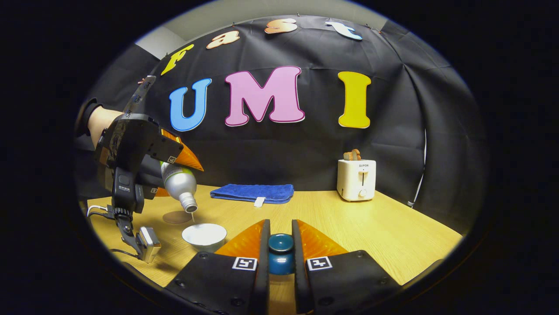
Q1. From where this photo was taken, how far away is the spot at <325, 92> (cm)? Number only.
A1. 52.3

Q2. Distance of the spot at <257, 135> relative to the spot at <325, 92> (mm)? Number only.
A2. 383

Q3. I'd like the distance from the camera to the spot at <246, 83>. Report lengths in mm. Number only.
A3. 557

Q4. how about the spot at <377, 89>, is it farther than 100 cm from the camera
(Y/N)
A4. N.

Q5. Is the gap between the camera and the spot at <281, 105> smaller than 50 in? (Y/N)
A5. Y.

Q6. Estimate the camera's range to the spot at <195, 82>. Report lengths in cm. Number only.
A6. 56.9

